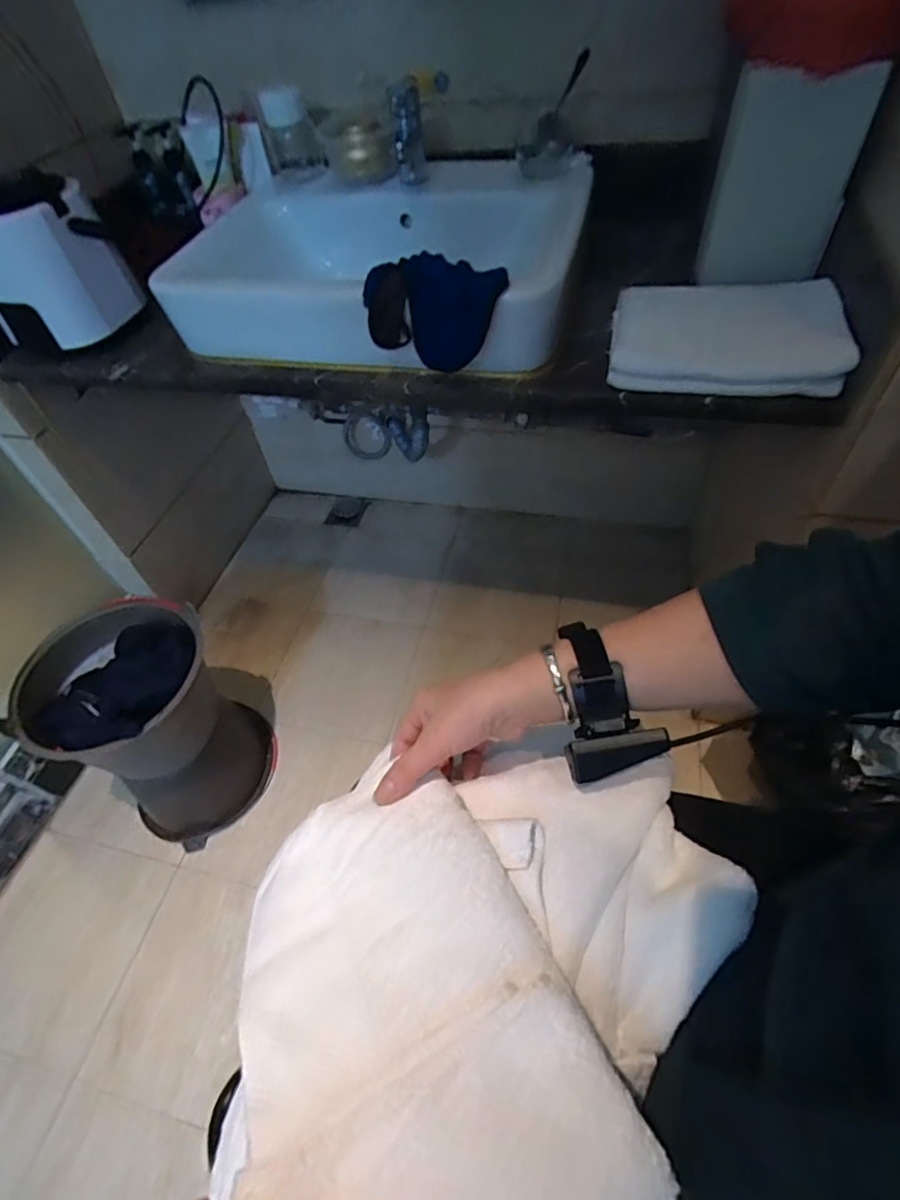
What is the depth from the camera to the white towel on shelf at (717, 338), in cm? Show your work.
Opposite edges: (610, 338), (854, 338)
Real size across the view ≈ 29.8 cm
Apparent size = 854 - 610 = 244 px
Focal length ≈ 550 px
Depth = focal length × real size / apparent size = 550 × 29.8 / 244 = 67.2 cm
